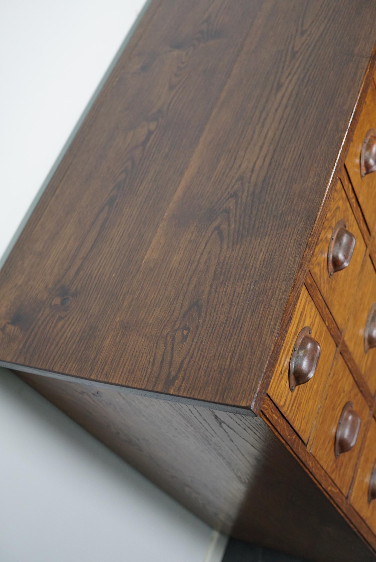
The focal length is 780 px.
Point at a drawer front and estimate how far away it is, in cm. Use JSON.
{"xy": [314, 386], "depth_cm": 95.1}
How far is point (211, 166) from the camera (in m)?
1.005
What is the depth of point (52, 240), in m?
1.067
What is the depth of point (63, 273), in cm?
102.1
